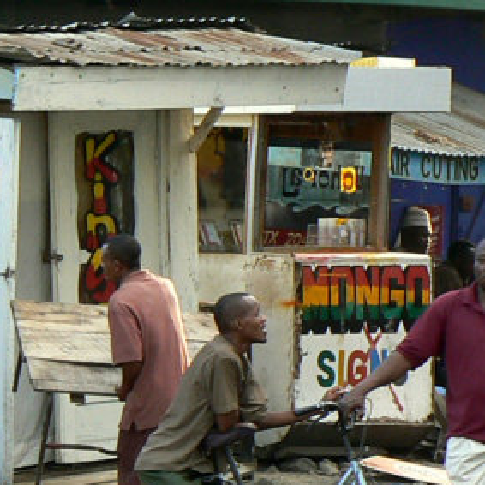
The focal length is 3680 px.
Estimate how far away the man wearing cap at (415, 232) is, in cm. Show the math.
Opposite edges: (415, 205), (415, 253)
True span ≈ 34.9 cm
Span in the image = 253 − 205 = 48 px
Distance from the camera = focal length × true span / span in the image = 3680 × 34.9 / 48 = 2675.7 cm
